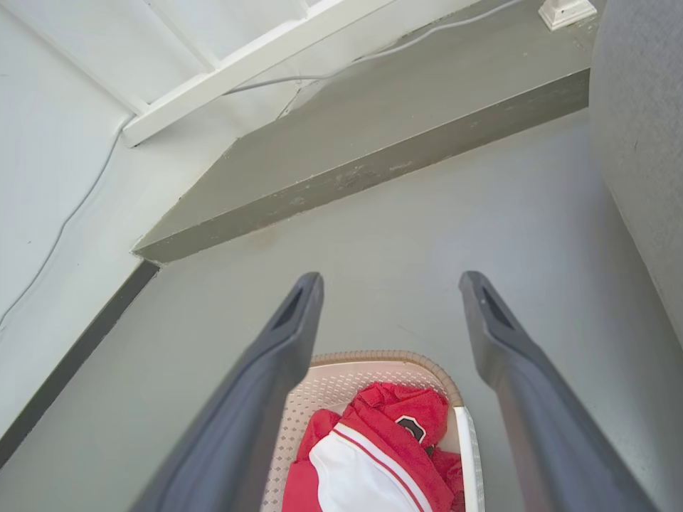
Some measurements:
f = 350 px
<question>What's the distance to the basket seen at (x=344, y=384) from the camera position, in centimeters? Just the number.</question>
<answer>40.7</answer>
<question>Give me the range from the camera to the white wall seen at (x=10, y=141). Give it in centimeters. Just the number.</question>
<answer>64.6</answer>
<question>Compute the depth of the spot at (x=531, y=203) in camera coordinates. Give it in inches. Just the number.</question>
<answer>18.6</answer>
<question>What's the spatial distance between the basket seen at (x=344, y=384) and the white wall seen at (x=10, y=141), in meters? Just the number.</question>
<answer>0.734</answer>
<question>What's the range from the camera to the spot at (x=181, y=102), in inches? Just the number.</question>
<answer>26.6</answer>
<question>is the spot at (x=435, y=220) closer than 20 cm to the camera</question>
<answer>No</answer>
